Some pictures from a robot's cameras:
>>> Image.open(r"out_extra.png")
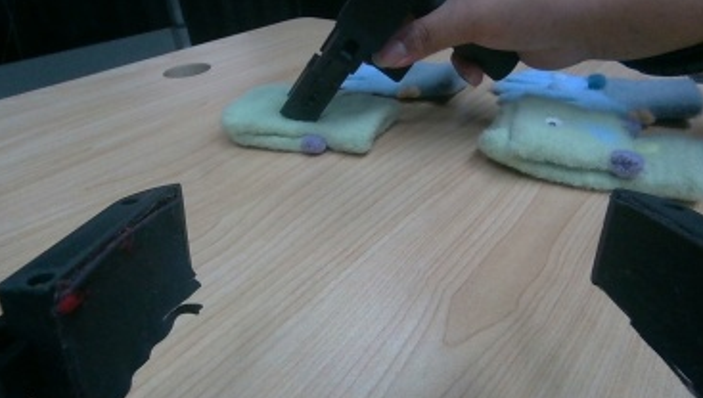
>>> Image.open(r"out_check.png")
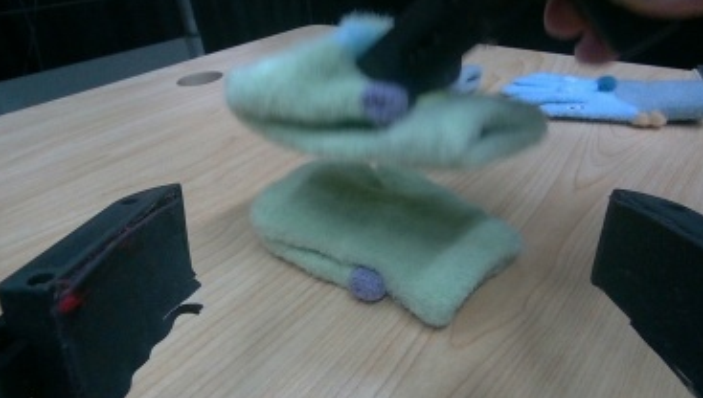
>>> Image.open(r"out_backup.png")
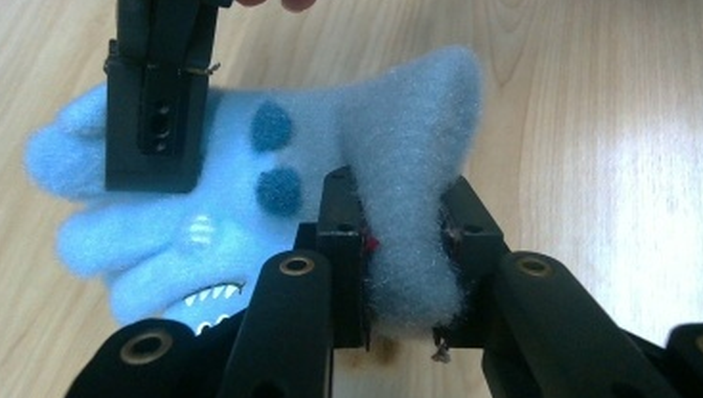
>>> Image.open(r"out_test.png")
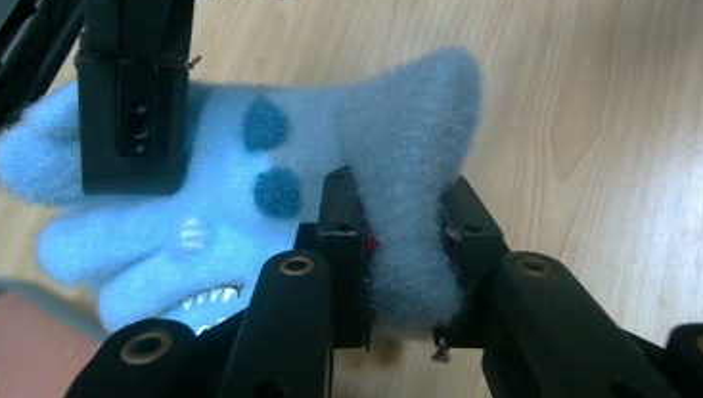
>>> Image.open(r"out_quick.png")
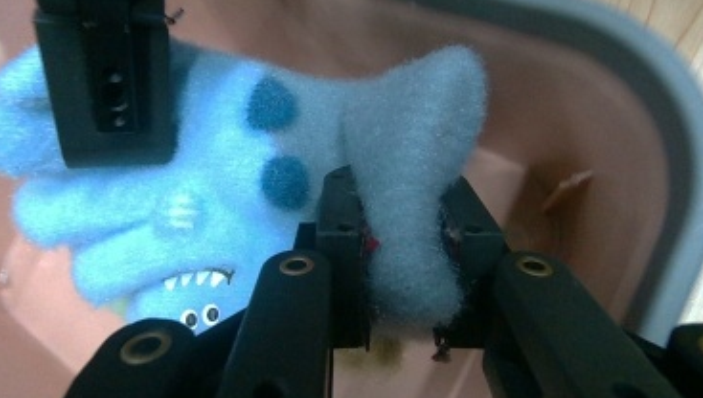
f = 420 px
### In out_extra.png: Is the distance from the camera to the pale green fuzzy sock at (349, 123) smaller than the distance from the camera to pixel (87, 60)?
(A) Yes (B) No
A

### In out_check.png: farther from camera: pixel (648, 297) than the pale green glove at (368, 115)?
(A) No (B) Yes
A

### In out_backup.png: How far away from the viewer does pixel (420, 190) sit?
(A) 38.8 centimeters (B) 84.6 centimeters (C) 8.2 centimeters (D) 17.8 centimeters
C

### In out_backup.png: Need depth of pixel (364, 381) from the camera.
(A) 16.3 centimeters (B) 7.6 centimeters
A

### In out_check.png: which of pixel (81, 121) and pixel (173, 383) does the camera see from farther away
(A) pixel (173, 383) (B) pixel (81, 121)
B

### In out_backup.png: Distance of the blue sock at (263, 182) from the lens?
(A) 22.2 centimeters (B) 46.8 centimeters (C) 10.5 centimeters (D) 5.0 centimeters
C

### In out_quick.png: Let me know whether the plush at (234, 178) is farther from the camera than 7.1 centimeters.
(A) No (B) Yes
B

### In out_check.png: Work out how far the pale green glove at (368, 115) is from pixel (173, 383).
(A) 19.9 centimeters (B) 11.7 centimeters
B

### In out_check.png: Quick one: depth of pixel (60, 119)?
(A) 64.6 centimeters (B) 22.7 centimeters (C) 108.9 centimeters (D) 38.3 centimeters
D

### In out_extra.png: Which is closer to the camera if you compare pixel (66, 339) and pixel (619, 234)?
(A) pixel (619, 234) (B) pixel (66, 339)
B

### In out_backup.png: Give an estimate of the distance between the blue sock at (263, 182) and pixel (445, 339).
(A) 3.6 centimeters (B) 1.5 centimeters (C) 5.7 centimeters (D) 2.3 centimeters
C

